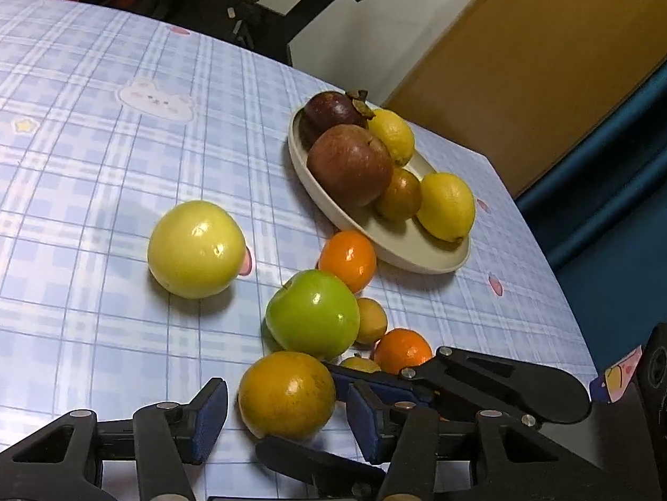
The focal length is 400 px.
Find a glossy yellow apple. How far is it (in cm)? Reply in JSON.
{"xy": [197, 250], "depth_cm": 16.4}
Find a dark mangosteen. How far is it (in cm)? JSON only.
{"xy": [330, 111], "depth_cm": 28.3}
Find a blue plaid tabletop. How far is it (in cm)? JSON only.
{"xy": [29, 159], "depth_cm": 18.4}
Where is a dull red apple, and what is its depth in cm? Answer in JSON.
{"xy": [349, 167], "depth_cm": 24.6}
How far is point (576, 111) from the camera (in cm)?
49.5
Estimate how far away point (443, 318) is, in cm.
29.6
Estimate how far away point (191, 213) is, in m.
0.168
